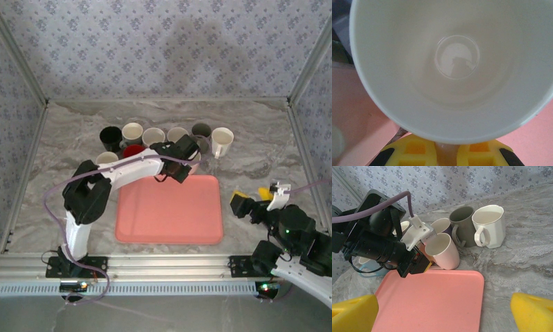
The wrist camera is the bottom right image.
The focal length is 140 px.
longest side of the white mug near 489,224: 12.7 centimeters.
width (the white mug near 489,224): 7.9 centimeters.
